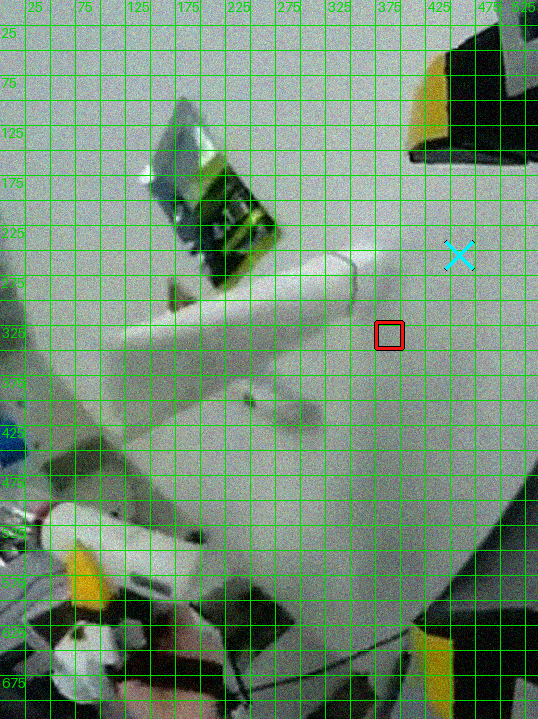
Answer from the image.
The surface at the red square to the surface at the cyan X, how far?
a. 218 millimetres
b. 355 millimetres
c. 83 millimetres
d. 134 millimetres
c.
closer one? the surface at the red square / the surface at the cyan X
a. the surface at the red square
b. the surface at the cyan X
b.
